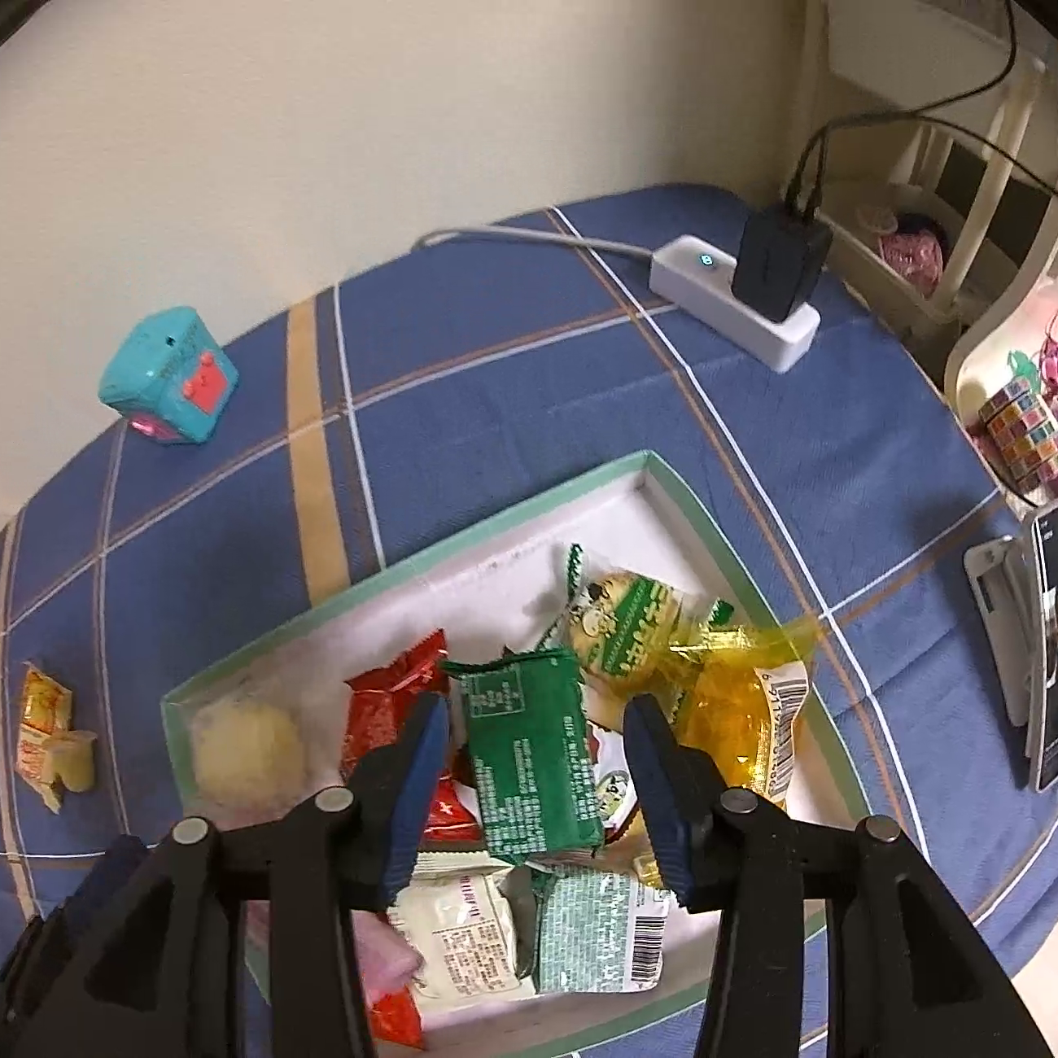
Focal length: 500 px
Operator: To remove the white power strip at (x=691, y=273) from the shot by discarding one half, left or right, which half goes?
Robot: Right.
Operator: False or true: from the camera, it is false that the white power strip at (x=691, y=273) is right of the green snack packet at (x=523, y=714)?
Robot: False.
